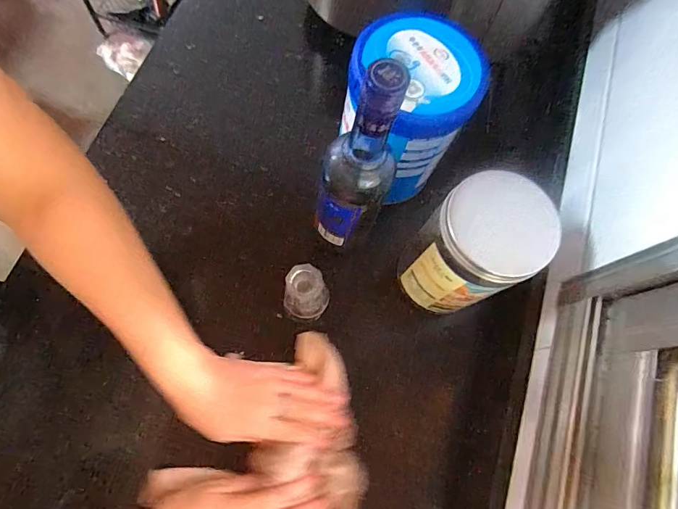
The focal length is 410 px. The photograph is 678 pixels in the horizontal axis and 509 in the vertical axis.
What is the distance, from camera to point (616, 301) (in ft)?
1.28

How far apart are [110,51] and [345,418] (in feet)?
5.08

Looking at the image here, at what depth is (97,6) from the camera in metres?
1.40

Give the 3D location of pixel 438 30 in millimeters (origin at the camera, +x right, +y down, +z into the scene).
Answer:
(95, -218, 406)

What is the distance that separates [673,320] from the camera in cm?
35.8

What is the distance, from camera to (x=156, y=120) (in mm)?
535

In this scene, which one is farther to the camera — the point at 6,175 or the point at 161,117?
the point at 161,117

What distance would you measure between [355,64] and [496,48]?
28.9 centimetres

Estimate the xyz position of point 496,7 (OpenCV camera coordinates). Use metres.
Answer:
(0.194, -0.308, 0.524)

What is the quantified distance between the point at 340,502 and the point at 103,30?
1.74m

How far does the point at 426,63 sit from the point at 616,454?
38.9cm

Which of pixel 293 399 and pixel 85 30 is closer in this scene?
pixel 293 399

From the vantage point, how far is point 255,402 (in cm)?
39.0

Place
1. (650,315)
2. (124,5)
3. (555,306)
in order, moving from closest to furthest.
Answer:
(650,315), (555,306), (124,5)

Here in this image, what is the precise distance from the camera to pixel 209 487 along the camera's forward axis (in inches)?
14.96

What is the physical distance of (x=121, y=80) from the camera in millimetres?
1521

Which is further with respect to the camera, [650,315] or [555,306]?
[555,306]

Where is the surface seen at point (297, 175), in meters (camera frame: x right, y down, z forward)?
(-0.057, -0.103, 0.531)

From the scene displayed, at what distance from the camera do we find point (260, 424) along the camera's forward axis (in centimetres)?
39.0

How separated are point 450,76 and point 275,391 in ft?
1.15

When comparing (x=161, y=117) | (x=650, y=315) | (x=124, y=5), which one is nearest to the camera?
(x=650, y=315)

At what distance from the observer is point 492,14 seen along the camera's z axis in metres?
0.53

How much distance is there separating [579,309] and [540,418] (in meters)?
0.12
